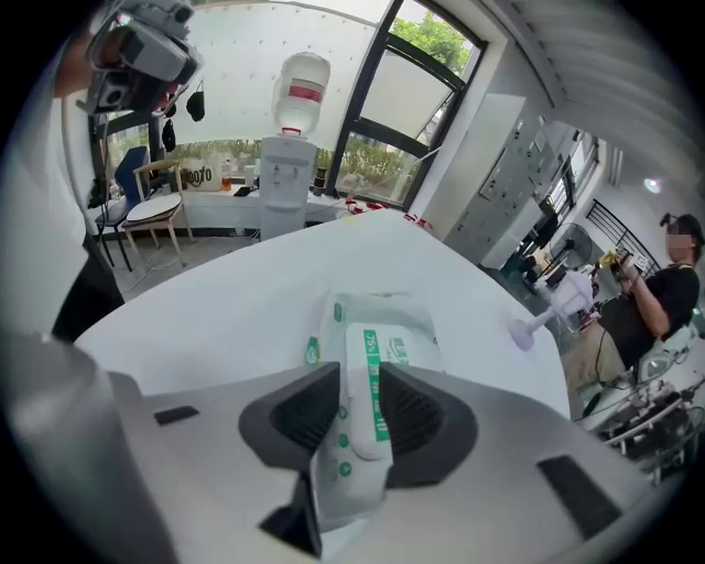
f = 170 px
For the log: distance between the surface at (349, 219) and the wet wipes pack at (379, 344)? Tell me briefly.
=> approx 30.5 centimetres
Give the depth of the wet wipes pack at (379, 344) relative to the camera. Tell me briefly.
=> Looks like 13.5 centimetres.
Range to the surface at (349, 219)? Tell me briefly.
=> Depth: 36.9 centimetres.
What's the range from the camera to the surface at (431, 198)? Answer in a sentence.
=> That's 150.8 centimetres.
